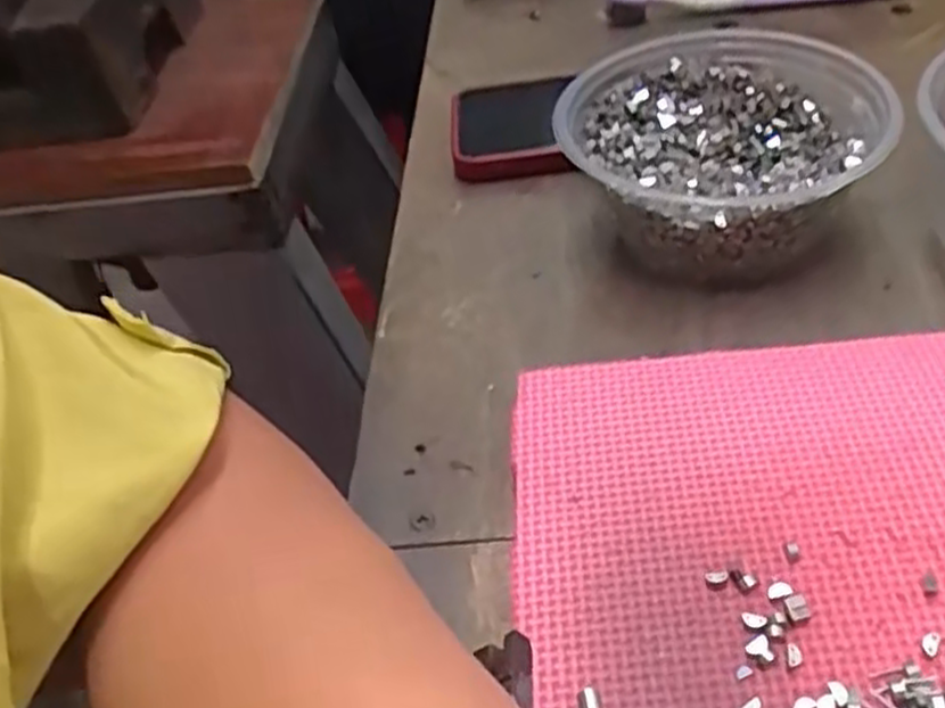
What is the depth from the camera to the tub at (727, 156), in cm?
39.6
